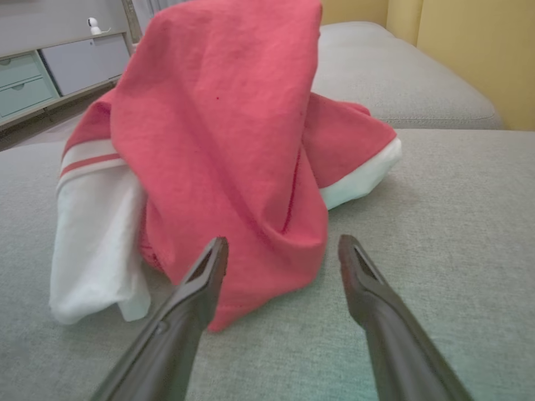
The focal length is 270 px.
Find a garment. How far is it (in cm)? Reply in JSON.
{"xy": [223, 145], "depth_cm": 14.0}
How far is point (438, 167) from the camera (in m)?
0.253
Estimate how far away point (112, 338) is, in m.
0.151
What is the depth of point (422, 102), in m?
0.507
